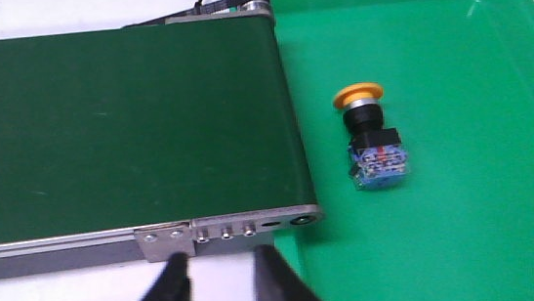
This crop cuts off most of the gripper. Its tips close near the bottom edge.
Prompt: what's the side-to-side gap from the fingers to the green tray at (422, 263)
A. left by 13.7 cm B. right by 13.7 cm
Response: B

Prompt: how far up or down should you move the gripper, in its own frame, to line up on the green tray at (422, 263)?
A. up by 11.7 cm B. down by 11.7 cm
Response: B

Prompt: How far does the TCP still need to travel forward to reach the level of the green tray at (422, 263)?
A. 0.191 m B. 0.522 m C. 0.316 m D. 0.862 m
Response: A

